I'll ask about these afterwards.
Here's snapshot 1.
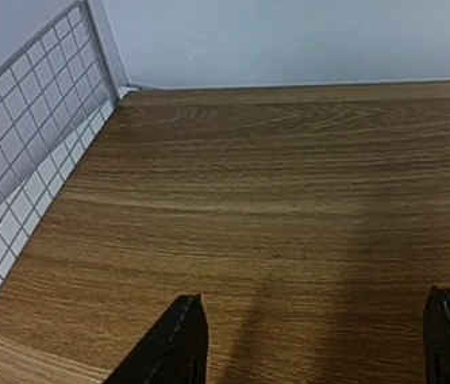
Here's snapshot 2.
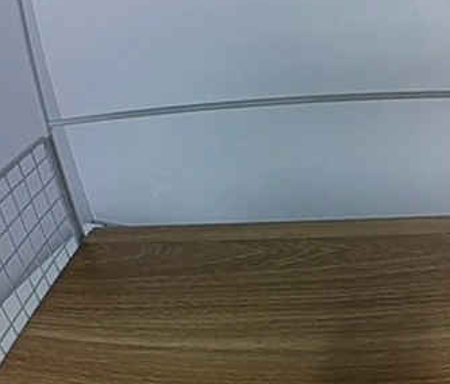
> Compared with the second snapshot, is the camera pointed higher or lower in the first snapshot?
lower
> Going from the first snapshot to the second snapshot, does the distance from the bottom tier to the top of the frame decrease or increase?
increase
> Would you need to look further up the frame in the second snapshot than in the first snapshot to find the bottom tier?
no
